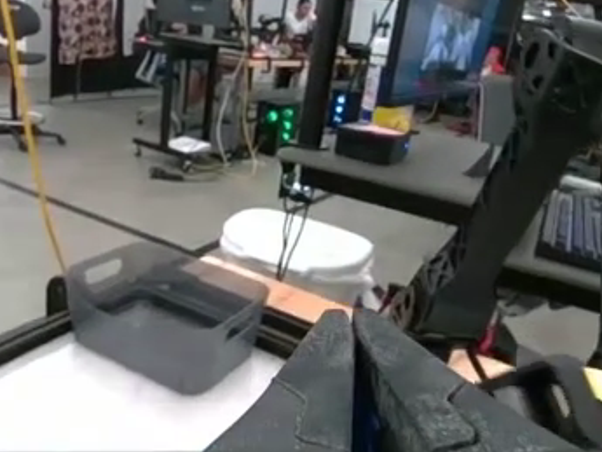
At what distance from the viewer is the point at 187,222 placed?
131.03 inches

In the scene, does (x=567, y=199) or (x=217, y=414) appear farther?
(x=567, y=199)

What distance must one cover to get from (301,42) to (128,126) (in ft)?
5.72

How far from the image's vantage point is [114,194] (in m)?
3.58

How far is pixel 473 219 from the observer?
487mm

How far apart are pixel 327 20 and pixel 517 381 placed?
91.6cm

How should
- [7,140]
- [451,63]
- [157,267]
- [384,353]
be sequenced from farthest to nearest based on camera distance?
[7,140] > [451,63] > [157,267] > [384,353]

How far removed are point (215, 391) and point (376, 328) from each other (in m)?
0.52

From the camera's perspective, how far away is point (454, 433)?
0.200 feet

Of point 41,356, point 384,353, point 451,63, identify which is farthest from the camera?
point 451,63

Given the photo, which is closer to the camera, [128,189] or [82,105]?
[128,189]

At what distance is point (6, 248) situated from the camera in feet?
8.87

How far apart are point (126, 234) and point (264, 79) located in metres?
2.50

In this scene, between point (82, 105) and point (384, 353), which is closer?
point (384, 353)

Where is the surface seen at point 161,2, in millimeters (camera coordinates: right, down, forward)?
(-963, -1539, 3930)

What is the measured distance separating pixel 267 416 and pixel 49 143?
480.8cm

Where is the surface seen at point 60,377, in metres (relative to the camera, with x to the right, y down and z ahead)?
(-0.242, 0.153, 0.560)

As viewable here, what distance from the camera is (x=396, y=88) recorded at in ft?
2.92

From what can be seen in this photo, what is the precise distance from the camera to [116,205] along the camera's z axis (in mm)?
3421

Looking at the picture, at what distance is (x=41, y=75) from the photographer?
5.72 metres

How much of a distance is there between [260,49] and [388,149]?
158.63 inches

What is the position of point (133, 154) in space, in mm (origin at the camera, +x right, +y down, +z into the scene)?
(-1325, -563, 4481)

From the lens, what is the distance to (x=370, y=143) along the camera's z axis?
1.05m
